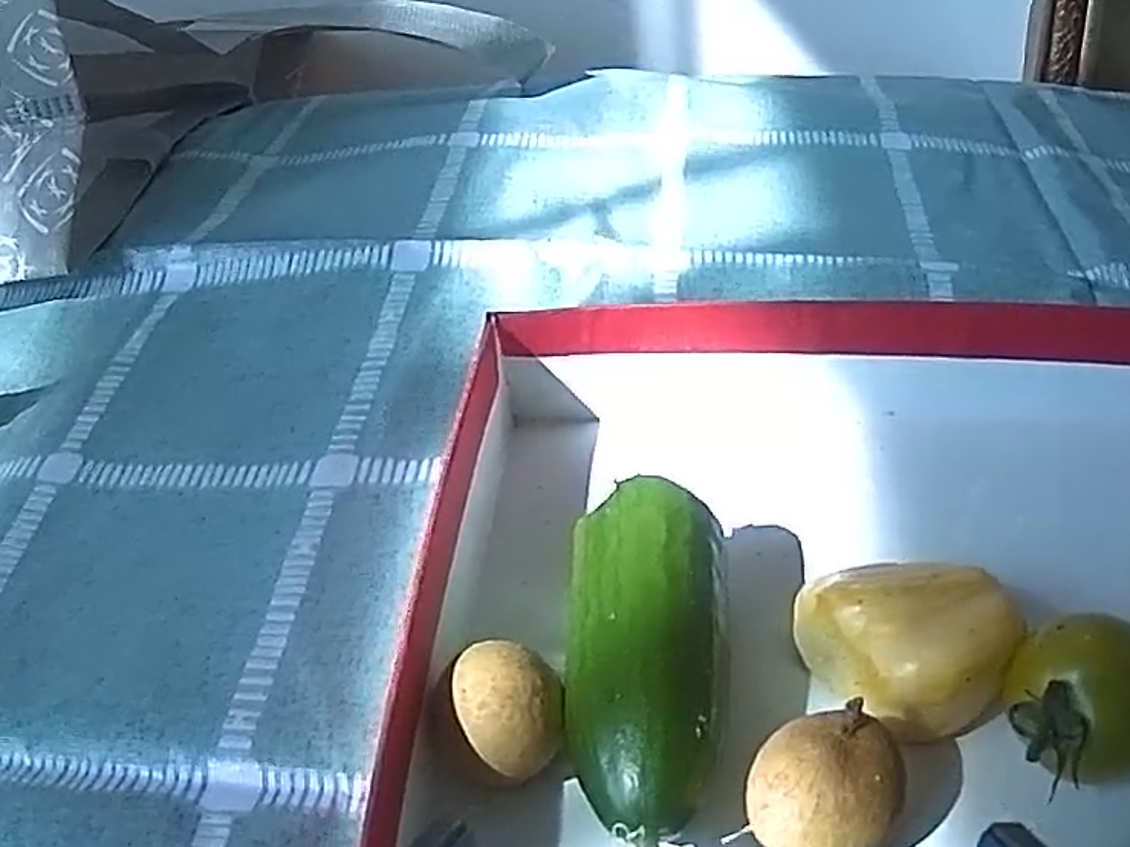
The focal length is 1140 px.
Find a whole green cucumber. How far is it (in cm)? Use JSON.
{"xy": [646, 656], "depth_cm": 21.2}
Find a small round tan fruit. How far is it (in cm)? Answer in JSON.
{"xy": [505, 707], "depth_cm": 21.2}
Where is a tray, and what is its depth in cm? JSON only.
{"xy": [919, 326], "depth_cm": 30.1}
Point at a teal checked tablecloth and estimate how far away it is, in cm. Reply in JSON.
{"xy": [0, 590], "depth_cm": 26.0}
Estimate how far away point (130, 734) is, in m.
0.23
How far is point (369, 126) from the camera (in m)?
0.45
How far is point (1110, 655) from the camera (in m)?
0.21
